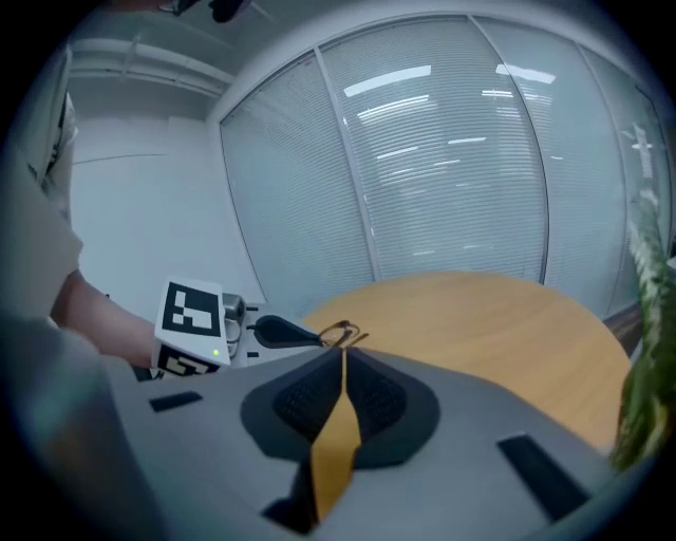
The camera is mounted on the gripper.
**Question:** What's the depth to pixel (351,286)? Use a full sentence.
**Answer:** The range from the camera to pixel (351,286) is 1.052 m.

**Question:** Of the two, pixel (205,172) and pixel (450,190), which one is farther back? Use a full sentence.
**Answer:** Of pixel (205,172) and pixel (450,190), the one farther from the camera is pixel (205,172).

**Question:** Which is farther from the spot the photo was taken from, pixel (351,319) or pixel (262,135)? Use a full sentence.
**Answer:** Comparing how far pixel (351,319) and pixel (262,135) are from the camera, the farther is pixel (262,135).

**Question:** What distance separates pixel (382,341) from the camera? Use a full sentence.
**Answer:** The distance from the camera to pixel (382,341) comes out to 0.394 m.

**Question:** Need depth of pixel (443,245) from the camera. Use a full sentence.
**Answer:** Pixel (443,245) sits 0.765 m from the camera.

